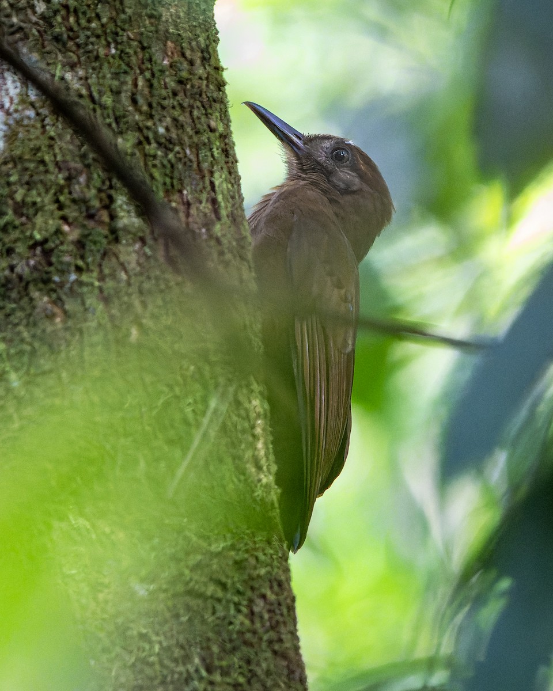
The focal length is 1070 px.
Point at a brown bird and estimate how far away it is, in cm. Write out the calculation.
Position in the image: (314, 305)
Edges: (293, 550), (321, 136)
Size in the image = sqrt((321 - 293)**2 + (550 - 136)**2) = 415 px
True size ~ 17.5 cm
Depth = focal length * true size / size in the image = 1070 * 17.5 / 415 = 45.1 cm
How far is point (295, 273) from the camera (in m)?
0.449
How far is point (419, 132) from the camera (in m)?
0.255
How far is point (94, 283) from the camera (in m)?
0.296
